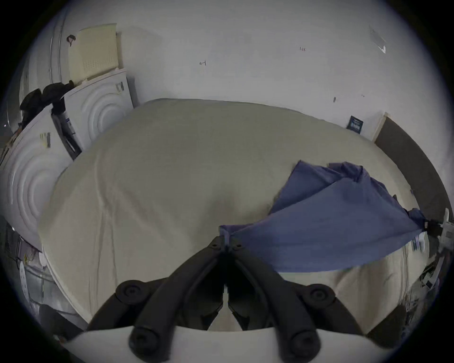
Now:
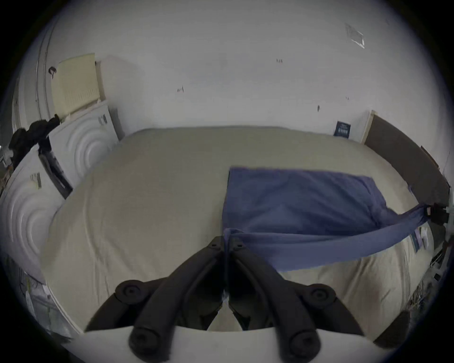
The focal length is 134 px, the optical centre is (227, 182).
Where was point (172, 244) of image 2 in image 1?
[193, 190]
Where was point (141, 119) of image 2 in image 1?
[158, 89]
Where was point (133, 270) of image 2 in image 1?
[146, 215]
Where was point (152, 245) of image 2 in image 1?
[171, 190]
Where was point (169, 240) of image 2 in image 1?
[191, 186]
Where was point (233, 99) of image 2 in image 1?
[253, 78]
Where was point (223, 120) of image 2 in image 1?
[241, 97]
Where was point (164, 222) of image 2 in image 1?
[186, 170]
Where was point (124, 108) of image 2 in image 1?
[141, 78]
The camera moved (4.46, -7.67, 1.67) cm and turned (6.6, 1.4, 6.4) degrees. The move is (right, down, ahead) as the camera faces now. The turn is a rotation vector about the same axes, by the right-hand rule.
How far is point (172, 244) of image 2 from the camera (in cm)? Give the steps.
Match in image 1: (193, 190)
Lens distortion: too large to triangulate
Depth by eye ≈ 24.9 cm
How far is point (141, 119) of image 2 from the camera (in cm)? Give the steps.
Match in image 1: (158, 89)
Lens distortion: too large to triangulate
Depth by eye ≈ 85.1 cm
